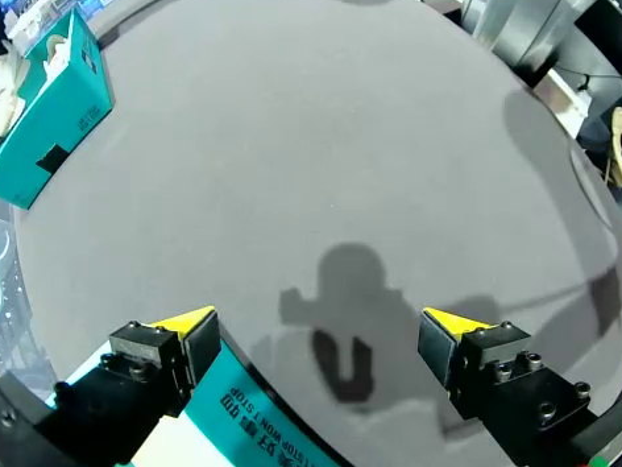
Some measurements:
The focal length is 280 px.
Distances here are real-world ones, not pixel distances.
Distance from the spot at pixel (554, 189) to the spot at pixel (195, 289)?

511 mm

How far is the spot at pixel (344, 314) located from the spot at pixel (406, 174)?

177 mm

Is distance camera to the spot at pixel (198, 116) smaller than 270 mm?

No

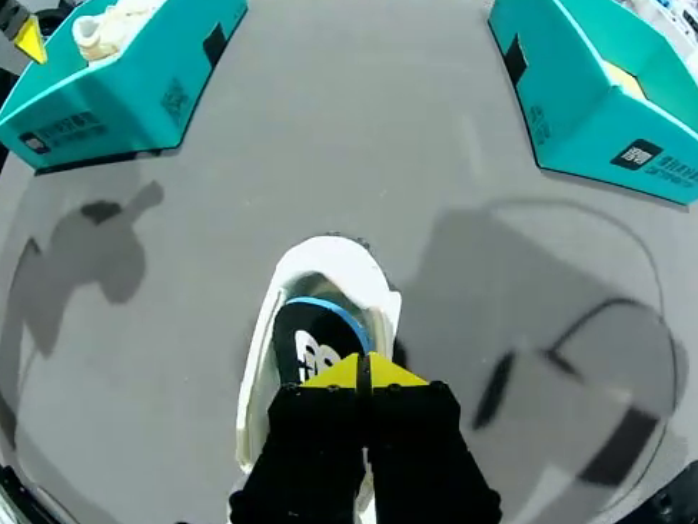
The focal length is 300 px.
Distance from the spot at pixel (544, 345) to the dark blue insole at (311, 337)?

215 mm

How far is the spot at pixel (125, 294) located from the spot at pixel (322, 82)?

314 mm

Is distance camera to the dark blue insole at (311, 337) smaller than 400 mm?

Yes

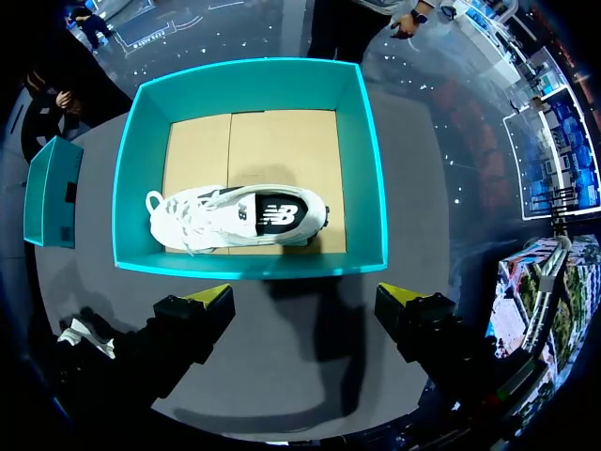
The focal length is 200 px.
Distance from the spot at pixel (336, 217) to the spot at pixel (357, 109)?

188 mm

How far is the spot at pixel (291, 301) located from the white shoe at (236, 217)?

192 mm

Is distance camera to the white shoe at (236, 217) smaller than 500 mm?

Yes

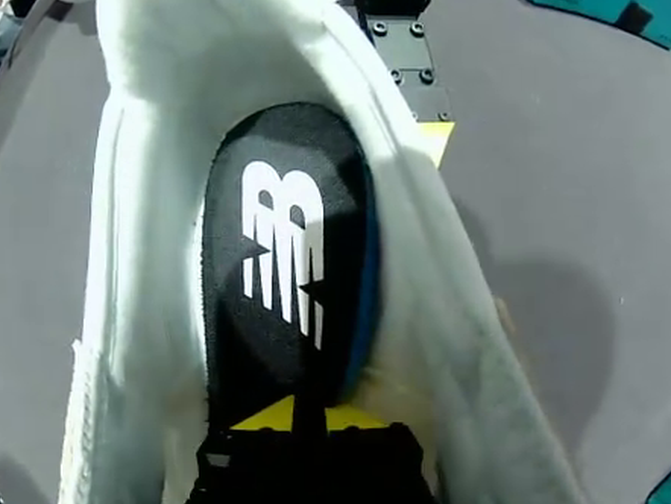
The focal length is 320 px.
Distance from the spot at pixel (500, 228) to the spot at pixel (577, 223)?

52 mm

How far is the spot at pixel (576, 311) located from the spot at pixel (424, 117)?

122 mm

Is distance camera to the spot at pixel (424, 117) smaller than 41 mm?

No

